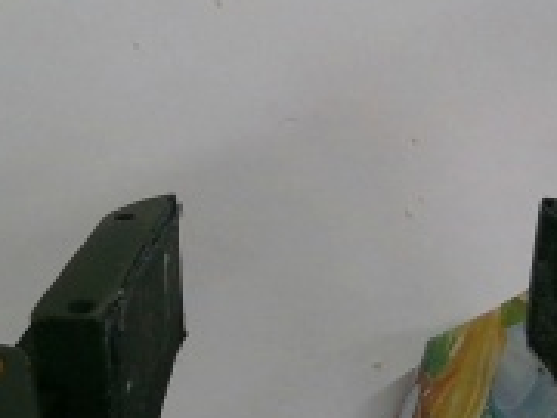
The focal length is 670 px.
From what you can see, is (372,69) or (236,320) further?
(372,69)

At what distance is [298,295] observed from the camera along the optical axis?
0.707 ft

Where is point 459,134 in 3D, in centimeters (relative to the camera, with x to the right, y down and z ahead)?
(7.6, -3.1, 28.3)

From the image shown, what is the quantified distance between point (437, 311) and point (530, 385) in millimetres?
92

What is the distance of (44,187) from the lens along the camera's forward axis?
20.2 cm

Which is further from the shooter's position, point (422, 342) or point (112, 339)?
point (422, 342)

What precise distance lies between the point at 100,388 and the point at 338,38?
0.769 feet

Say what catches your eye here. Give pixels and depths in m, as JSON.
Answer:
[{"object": "bare sheet", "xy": [100, 20], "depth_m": 0.242}]

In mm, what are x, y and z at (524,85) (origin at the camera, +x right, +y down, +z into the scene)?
(116, -58, 316)

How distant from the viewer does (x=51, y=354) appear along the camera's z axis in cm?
7.2

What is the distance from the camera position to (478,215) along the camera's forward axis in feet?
0.865

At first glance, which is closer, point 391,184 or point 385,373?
point 385,373

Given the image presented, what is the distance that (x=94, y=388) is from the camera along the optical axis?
72 mm

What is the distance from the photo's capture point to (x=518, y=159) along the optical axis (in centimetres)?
28.8

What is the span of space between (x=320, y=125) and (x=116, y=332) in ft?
0.623

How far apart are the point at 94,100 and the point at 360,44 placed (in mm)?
119

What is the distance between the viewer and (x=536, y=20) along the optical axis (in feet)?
1.137

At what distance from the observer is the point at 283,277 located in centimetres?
21.7
